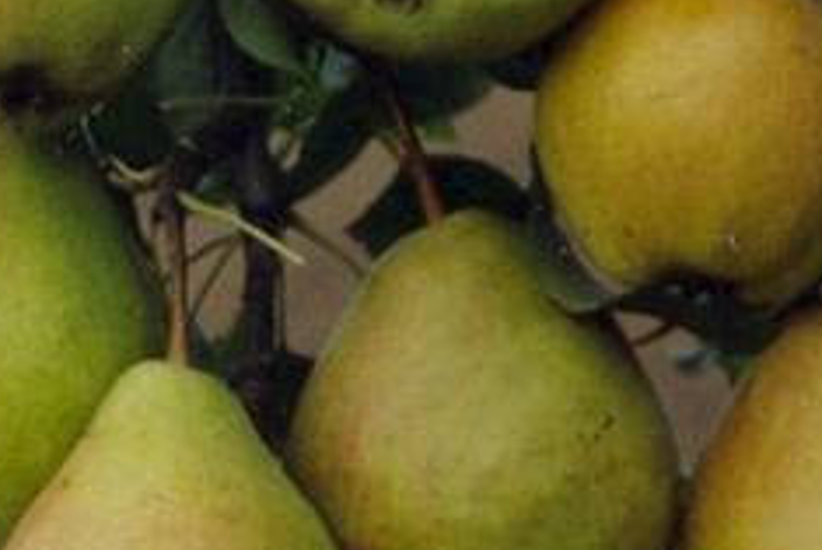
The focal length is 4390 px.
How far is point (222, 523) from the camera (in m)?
0.755
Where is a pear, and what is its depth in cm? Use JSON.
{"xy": [487, 474], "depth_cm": 78.4}
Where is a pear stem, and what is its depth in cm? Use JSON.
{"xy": [176, 257], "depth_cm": 80.7}
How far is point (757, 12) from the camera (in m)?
0.790
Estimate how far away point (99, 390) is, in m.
0.791
